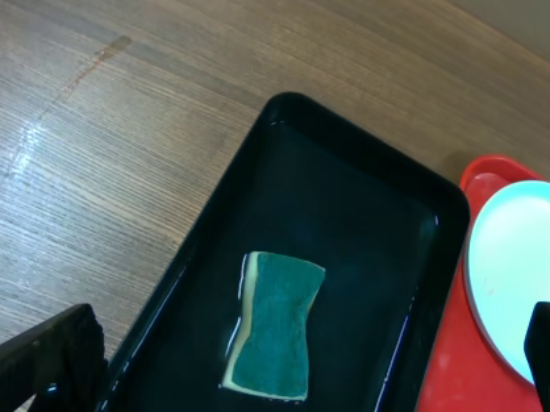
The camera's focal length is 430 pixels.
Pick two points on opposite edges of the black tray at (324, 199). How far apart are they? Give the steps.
Actual size ~ 19.2 cm
Edges: (184, 241), (422, 382)
Size in pixels = sqrt((422 - 184)**2 + (382 - 241)**2) = 277 px
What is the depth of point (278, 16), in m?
0.406
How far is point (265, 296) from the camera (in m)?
0.286
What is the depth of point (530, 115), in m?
0.464
